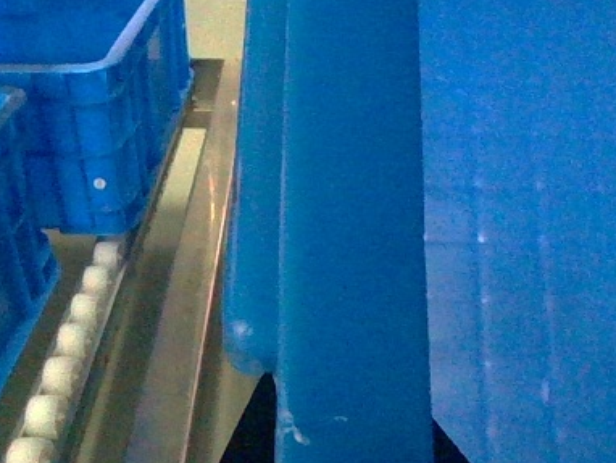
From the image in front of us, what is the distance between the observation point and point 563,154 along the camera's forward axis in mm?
240

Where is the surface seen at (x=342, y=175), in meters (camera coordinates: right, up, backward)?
(0.004, 0.006, -0.071)

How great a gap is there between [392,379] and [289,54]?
0.038 meters

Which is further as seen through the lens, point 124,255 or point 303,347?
point 124,255

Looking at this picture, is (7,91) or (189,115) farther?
(189,115)

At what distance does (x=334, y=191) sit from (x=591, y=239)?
0.182 meters

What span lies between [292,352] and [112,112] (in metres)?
0.495

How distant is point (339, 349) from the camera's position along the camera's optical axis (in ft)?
0.217

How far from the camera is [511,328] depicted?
9.02 inches

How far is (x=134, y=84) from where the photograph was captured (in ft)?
1.914

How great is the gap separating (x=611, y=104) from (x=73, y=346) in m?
0.401

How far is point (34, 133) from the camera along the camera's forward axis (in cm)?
51.8

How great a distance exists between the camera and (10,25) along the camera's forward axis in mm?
876

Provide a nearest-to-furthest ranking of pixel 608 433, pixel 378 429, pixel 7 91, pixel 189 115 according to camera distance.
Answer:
pixel 378 429
pixel 608 433
pixel 7 91
pixel 189 115

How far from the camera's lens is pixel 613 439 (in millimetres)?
220

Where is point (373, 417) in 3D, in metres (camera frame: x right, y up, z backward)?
(0.006, -0.019, -0.065)

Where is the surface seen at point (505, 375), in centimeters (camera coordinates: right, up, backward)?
(6.7, -4.9, -22.6)

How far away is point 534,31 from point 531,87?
0.024 meters

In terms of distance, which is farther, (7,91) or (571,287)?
(7,91)

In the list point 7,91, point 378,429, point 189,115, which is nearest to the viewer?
point 378,429

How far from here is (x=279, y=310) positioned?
68 mm

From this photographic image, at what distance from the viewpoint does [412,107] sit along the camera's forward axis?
0.074 m
